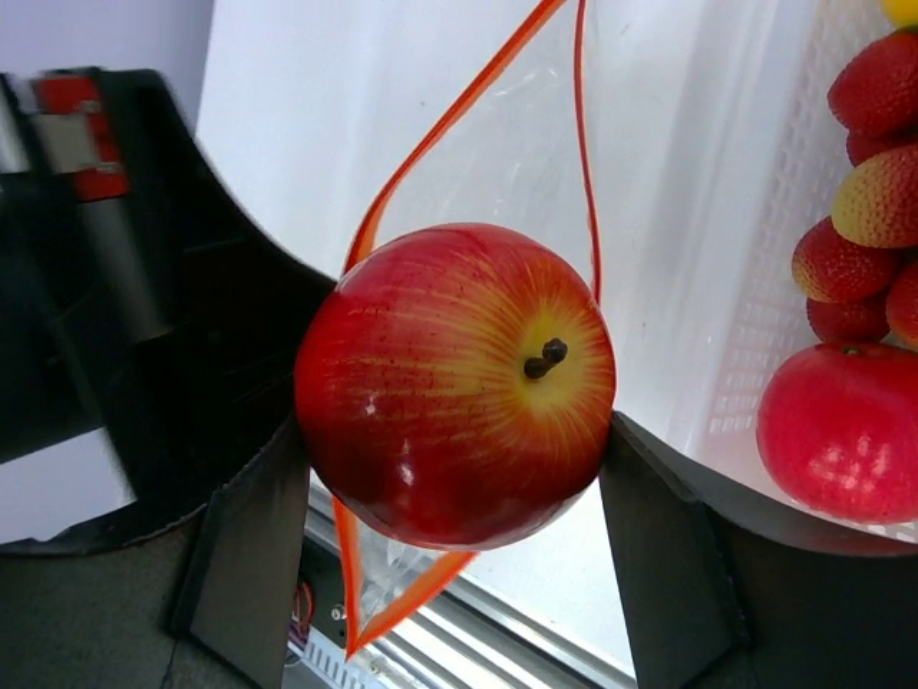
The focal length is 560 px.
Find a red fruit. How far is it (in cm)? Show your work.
Position in the image: (875, 92)
Edge pixels: (872, 43), (872, 135)
Size in the image = 135 − 43 = 92 px
Real size ≈ 3.4 cm
Distance = focal length × real size / size in the image = 560 × 3.4 / 92 = 20.7 cm
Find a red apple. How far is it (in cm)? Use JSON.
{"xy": [453, 376], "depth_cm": 10.8}
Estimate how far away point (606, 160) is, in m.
0.359
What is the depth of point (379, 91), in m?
0.464
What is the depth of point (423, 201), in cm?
44.0
